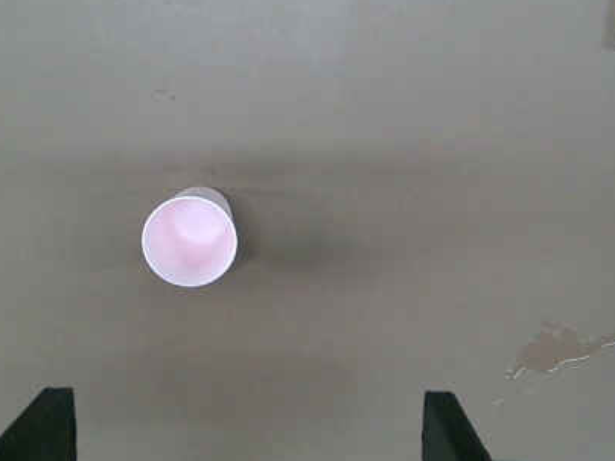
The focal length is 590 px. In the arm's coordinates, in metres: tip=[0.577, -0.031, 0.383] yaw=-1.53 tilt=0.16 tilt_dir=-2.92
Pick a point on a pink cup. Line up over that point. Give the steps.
Pink cup: at (188, 235)
Where the gripper would land: (265, 147)
Gap right in the image ≈ -0.074 m
Gap up in the image ≈ -0.080 m
Image right, in the arm's axes = (cos(yaw), sin(yaw)) = (cos(-1.53), sin(-1.53)) = (0.041, -0.999)
Image up, in the arm's axes = (-sin(yaw), cos(yaw)) = (0.999, 0.041)
Move = gap right × image right + gap up × image up = -0.074 × (0.041, -0.999) + (-0.080) × (0.999, 0.041) = (-0.083, 0.071) m
Target = tip + move = (0.577, -0.031) + (-0.083, 0.071) = (0.494, 0.040) m
Distance to move = √((-0.083)² + 0.071²) = 0.109 m
Lined up before the move (within 0.02 m)? 0.109 ≥ 0.02, so no
